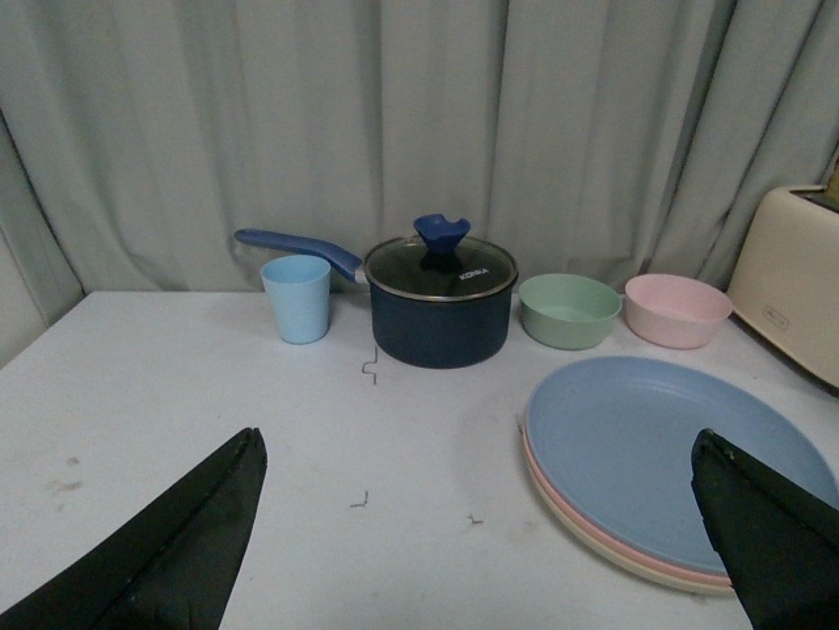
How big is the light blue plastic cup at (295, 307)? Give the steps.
True span ~ 10.1 cm
Edge pixels: (295, 255), (295, 343)
Span in the image = 343 - 255 = 88 px
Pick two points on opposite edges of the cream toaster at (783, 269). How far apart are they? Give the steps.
True span ~ 18.7 cm
Edge pixels: (783, 188), (783, 352)
Span in the image = 352 - 188 = 164 px
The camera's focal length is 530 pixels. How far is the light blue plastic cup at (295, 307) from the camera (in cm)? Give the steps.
Distance = focal length * true span / span in the image = 530 * 10.1 / 88 = 60.8 cm
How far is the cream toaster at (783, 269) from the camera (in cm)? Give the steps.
Distance = focal length * true span / span in the image = 530 * 18.7 / 164 = 60.4 cm
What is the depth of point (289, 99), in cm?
54.6
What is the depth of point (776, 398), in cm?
52.5
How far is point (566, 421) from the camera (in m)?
0.465
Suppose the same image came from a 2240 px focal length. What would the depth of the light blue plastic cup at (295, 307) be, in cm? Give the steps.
Distance = focal length * true span / span in the image = 2240 * 10.1 / 88 = 257.1 cm
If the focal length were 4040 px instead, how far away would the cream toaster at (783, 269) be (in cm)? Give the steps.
Distance = focal length * true span / span in the image = 4040 * 18.7 / 164 = 460.7 cm
